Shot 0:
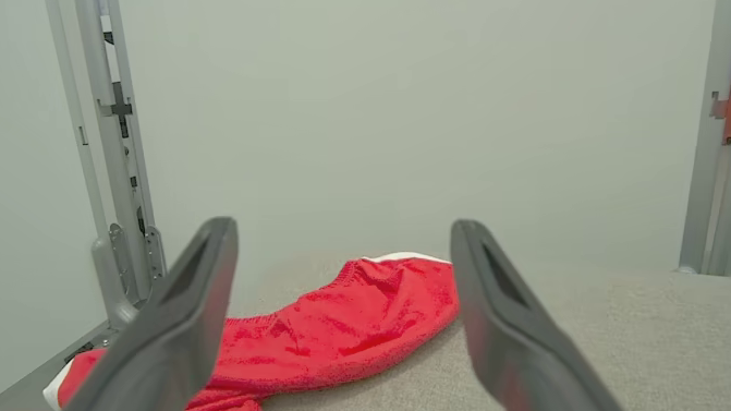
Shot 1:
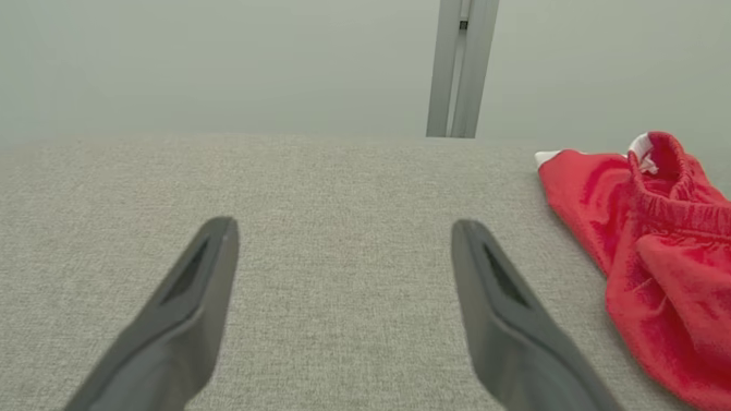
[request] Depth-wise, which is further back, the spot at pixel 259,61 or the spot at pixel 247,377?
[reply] the spot at pixel 259,61
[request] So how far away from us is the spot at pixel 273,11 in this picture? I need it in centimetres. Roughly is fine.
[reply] 76 centimeters
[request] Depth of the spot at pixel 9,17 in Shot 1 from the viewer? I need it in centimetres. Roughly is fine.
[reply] 74 centimeters
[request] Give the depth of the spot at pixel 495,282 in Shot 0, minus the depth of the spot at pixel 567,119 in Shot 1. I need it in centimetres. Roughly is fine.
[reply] -77 centimeters
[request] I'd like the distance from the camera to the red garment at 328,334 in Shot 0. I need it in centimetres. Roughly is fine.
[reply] 41 centimeters
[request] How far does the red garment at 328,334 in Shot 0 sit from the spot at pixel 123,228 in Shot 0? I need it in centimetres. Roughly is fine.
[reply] 84 centimeters
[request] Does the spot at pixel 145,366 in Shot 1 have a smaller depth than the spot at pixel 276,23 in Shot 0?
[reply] yes
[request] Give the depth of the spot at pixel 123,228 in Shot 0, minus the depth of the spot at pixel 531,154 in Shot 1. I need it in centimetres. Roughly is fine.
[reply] 61 centimeters
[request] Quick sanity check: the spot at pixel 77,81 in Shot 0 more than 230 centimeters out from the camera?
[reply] no
